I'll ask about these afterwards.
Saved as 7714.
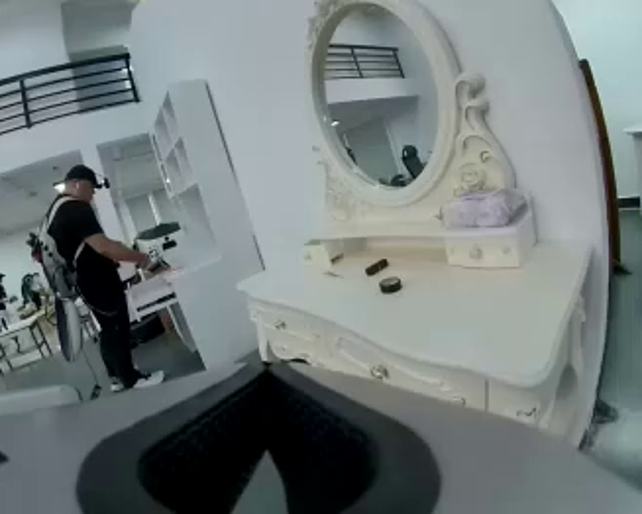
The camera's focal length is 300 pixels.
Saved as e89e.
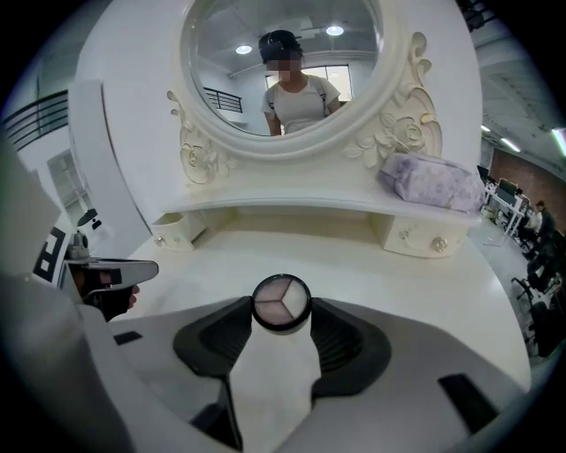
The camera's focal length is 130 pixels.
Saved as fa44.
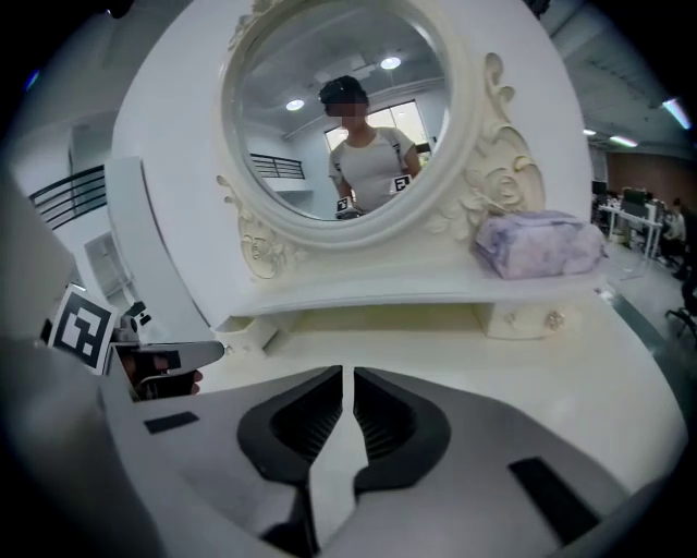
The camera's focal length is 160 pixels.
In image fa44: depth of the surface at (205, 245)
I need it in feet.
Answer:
The surface at (205, 245) sits 1.7 feet from the camera.
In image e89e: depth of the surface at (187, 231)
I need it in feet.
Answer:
Judging by eye, the surface at (187, 231) is 0.9 feet from the camera.
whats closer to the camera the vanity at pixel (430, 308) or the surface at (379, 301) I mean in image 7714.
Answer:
Between the vanity at pixel (430, 308) and the surface at (379, 301), the one closer to the camera is the vanity at pixel (430, 308).
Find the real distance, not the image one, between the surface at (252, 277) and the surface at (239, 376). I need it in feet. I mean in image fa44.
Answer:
The actual distance between the surface at (252, 277) and the surface at (239, 376) is close to 0.9 feet.
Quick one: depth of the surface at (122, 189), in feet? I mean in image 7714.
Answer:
The depth of the surface at (122, 189) is 11.0 feet.
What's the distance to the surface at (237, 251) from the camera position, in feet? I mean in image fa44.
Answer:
The camera is separated from the surface at (237, 251) by 1.6 feet.
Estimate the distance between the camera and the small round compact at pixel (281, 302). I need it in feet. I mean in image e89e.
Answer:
The small round compact at pixel (281, 302) has a depth from the camera of 0.3 feet.
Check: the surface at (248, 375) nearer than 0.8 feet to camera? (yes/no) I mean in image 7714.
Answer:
Yes
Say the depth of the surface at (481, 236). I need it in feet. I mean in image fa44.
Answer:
The surface at (481, 236) has a depth from the camera of 0.7 feet.
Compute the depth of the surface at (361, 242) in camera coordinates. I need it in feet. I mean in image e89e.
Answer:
In camera coordinates, the surface at (361, 242) has a depth of 0.7 feet.
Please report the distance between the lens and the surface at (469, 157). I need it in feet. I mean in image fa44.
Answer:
The estimated depth of the surface at (469, 157) from the camera is 0.5 feet.
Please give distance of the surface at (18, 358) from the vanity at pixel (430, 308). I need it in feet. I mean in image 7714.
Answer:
The surface at (18, 358) and the vanity at pixel (430, 308) sit about 14.5 feet from each other.
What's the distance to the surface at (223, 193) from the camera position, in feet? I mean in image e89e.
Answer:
The range from the camera to the surface at (223, 193) is 0.9 feet.
